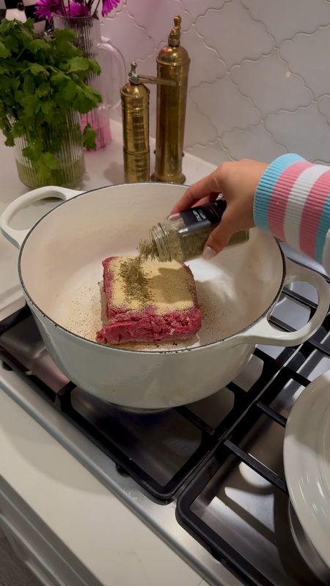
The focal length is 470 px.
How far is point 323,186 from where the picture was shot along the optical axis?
0.48m

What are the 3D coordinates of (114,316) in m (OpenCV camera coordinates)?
(-0.06, 0.03, 0.59)

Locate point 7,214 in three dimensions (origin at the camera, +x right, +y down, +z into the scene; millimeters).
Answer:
(-193, -97, 575)

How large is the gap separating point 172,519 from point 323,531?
147 mm

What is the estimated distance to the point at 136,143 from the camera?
792 mm

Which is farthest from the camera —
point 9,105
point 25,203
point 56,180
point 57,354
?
point 56,180

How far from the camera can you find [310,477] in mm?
426

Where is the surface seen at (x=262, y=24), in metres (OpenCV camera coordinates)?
(0.15, -0.41, 0.71)

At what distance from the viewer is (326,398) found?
1.59ft

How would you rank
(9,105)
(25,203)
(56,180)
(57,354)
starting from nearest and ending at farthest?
(57,354), (25,203), (9,105), (56,180)

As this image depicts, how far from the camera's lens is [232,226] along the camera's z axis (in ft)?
1.76

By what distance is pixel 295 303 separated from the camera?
707 millimetres

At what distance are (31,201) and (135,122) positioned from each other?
0.82 feet

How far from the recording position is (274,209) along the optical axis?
0.50 metres

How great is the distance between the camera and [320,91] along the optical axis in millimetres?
712

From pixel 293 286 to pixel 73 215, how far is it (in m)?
0.35

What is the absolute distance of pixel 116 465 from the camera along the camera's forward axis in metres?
0.50

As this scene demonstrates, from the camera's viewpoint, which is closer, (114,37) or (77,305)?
(77,305)

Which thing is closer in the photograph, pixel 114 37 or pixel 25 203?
pixel 25 203

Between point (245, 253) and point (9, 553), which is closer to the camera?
point (245, 253)

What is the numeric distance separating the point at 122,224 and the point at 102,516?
42 cm

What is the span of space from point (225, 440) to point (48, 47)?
23.3 inches

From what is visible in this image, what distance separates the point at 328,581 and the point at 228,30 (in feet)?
2.50
